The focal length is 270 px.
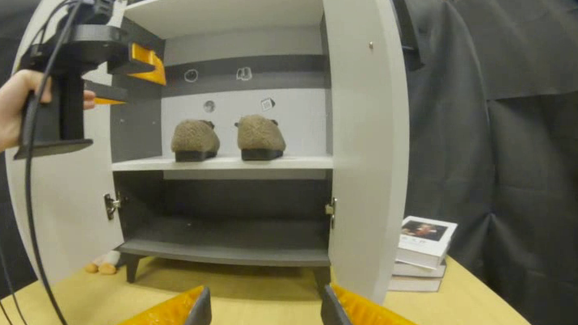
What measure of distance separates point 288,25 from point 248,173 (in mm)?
514

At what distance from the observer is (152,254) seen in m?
0.443

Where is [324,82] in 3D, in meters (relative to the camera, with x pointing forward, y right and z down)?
(0.692, 0.102, -0.256)

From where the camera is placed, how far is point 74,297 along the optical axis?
1.168ft

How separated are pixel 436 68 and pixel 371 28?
97.0 cm

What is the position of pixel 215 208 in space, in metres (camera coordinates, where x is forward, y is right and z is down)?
(0.721, -0.213, 0.151)

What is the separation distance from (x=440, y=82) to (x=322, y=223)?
86.1cm

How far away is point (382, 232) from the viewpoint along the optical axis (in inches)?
7.96

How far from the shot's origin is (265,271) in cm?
58.4

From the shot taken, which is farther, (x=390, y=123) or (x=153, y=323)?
(x=390, y=123)

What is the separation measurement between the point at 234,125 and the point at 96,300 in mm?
628

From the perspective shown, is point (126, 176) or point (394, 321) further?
point (126, 176)

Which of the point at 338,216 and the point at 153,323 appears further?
the point at 338,216

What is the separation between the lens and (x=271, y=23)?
657 millimetres

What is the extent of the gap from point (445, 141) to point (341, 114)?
80.4 cm

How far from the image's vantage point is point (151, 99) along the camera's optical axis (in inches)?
25.61

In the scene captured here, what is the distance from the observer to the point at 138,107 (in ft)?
1.911

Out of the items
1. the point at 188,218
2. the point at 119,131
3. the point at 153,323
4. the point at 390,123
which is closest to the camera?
the point at 153,323

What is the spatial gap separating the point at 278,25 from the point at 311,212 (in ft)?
2.051

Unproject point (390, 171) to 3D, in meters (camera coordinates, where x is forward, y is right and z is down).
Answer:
(0.195, 0.081, 0.007)

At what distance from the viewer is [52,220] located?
286mm

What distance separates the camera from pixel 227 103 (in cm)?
71.2

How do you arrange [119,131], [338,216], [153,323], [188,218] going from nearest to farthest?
[153,323]
[338,216]
[119,131]
[188,218]
